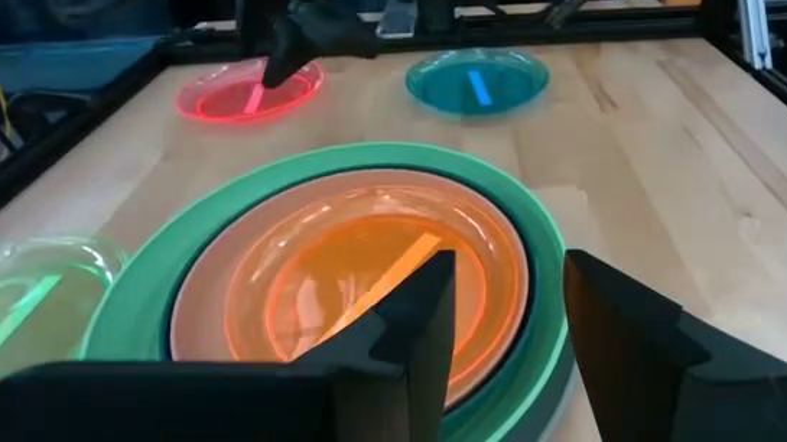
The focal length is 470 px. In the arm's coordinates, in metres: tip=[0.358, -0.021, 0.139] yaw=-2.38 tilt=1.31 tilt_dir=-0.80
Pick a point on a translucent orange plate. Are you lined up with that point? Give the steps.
Translucent orange plate: pixel (314, 254)
Where the gripper would land if it went straight down: below the picture
Offset right in the picture ≈ -0.106 m
Offset up in the picture ≈ 0.132 m
Picture right, in the arm's axes = (cos(yaw), sin(yaw)) = (cos(-2.38), sin(-2.38)) = (-0.724, -0.690)
Picture up, in the arm's axes = (-sin(yaw), cos(yaw)) = (0.690, -0.724)
Move = offset right · picture right + offset up · picture up = -0.106 · (-0.724, -0.690) + 0.132 · (0.690, -0.724) = (0.168, -0.022) m
Target = tip + move = (0.358, -0.021) + (0.168, -0.022) = (0.526, -0.043) m
Length of the move = √(0.168² + (-0.022)²) = 0.169 m
Lined up (within 0.02 m)? 0.169 ≥ 0.02, so no
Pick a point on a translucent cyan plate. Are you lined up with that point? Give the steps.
Translucent cyan plate: pixel (478, 81)
Where the gripper would land if it went straight down: below the picture
Offset right in the picture ≈ 0.001 m
Offset up in the picture ≈ 0.410 m
Picture right, in the arm's axes = (cos(yaw), sin(yaw)) = (cos(-2.38), sin(-2.38)) = (-0.724, -0.690)
Picture up, in the arm's axes = (-sin(yaw), cos(yaw)) = (0.690, -0.724)
Move = offset right · picture right + offset up · picture up = 0.001 · (-0.724, -0.690) + 0.410 · (0.690, -0.724) = (0.282, -0.298) m
Target = tip + move = (0.358, -0.021) + (0.282, -0.298) = (0.640, -0.319) m
Length of the move = √(0.282² + (-0.298)²) = 0.410 m
Lined up (within 0.02 m)? 0.410 ≥ 0.02, so no
